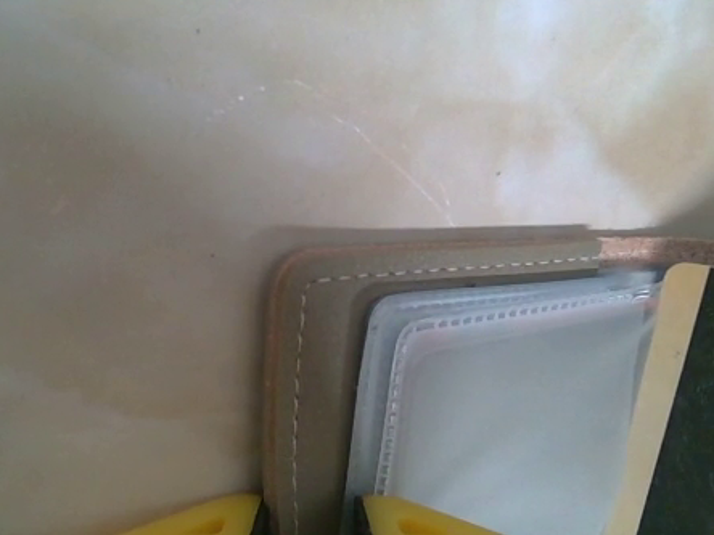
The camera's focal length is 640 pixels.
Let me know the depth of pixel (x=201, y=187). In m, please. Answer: Close to 0.072 m.
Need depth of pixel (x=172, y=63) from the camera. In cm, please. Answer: I'd say 6.6 cm.
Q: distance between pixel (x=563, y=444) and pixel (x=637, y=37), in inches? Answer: It's about 2.6 in.
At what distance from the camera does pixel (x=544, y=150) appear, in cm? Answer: Maybe 9.7 cm.
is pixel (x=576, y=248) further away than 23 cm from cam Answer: No.
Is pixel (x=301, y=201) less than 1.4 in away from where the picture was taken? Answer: No.
